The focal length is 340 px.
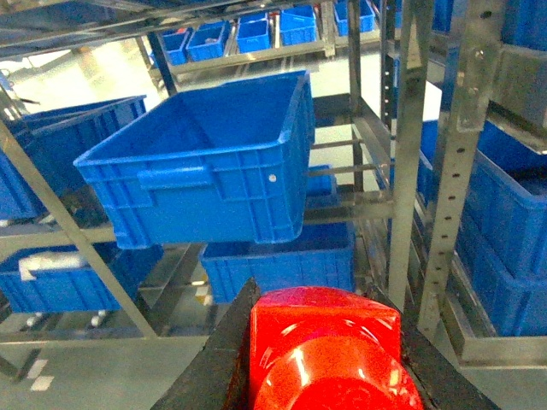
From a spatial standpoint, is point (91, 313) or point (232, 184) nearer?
point (232, 184)

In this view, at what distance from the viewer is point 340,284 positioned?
3.096 feet

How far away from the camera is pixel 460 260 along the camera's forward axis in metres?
0.904

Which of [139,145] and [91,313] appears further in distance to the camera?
[91,313]

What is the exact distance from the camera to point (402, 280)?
747 mm

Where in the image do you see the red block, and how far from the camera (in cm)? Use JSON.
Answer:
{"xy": [330, 347], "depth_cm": 6.4}

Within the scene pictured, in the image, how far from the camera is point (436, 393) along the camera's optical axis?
0.062 meters

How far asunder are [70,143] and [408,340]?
3.292ft

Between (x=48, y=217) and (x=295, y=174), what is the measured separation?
66.1cm

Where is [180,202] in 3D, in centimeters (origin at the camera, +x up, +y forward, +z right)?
(1.6, 51.8, -14.7)

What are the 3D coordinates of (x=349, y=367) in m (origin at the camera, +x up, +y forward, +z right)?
(-0.028, 0.061, 0.013)

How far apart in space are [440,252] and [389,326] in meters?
0.733

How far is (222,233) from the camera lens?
549 mm

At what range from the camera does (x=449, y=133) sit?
55.5 centimetres

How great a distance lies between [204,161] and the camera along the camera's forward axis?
46.7cm

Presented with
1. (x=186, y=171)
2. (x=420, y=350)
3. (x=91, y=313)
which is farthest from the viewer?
(x=91, y=313)

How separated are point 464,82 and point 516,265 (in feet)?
1.158

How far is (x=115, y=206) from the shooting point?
0.536m
